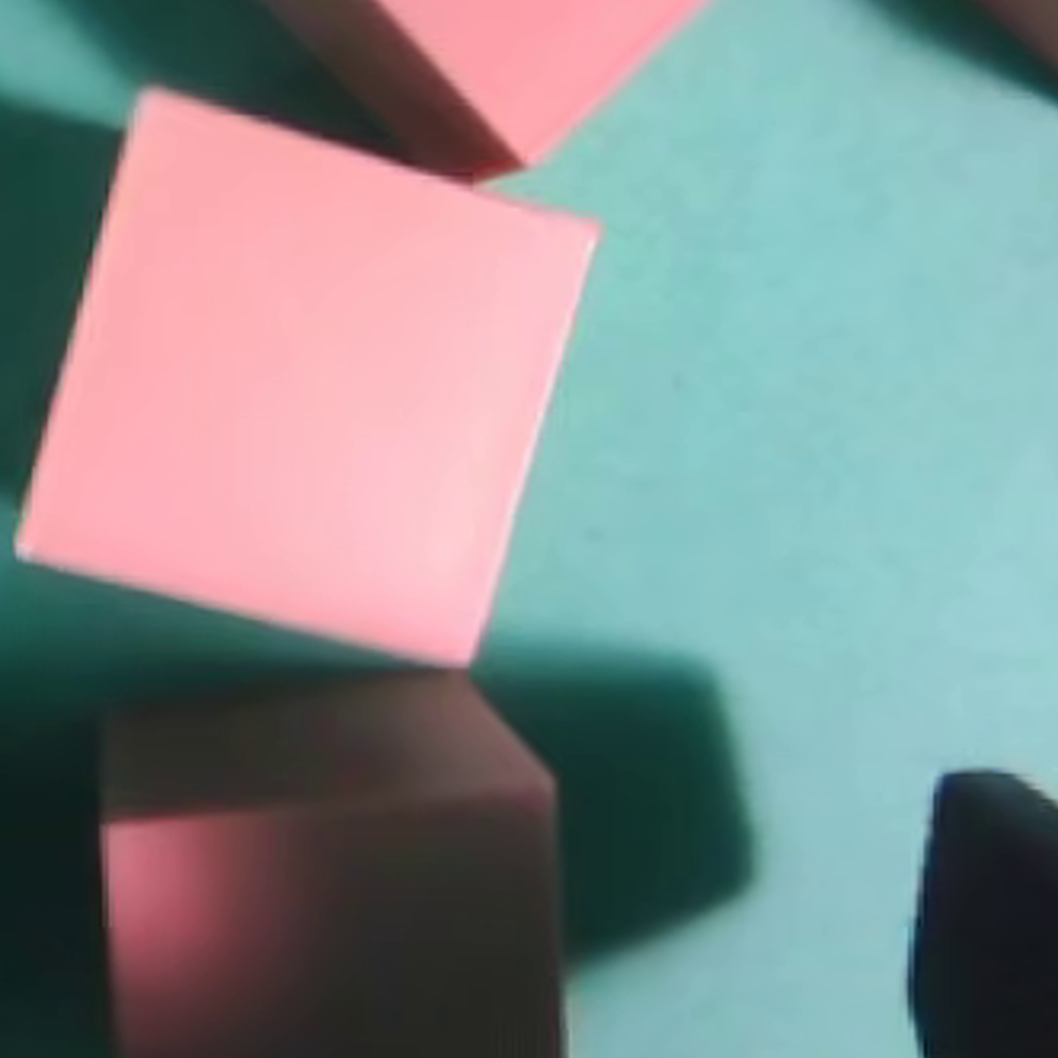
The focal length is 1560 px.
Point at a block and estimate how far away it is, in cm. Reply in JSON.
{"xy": [324, 330], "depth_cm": 9.5}
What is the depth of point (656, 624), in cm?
13.2
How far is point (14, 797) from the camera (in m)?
0.124
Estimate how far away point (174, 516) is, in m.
0.095
